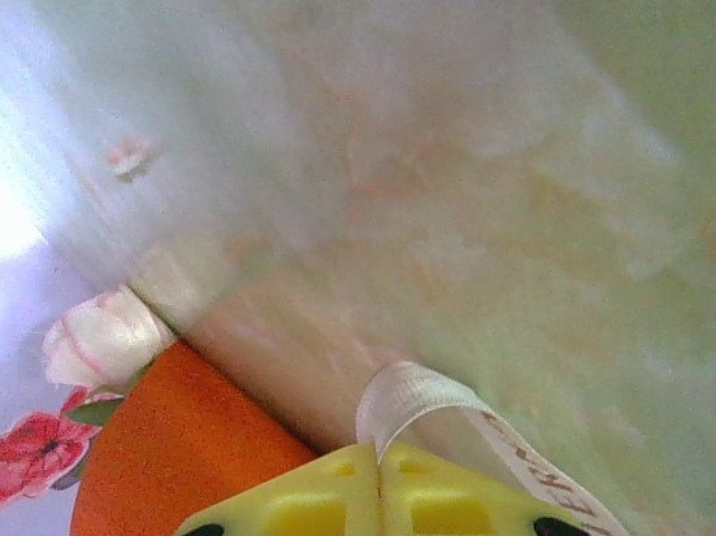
- the spot at (419, 349) camera range: 10.3 cm
- camera proximity the spot at (478, 460) vs the spot at (320, 382): The spot at (478, 460)
- distance between the spot at (111, 392) and the spot at (326, 535): 22.3 cm
- the spot at (111, 392) farther than the spot at (372, 489) by: 18.7 cm
- camera depth of the spot at (326, 535): 7.3 cm
- straight-line distance the spot at (27, 400) to the spot at (419, 349): 42.1 cm
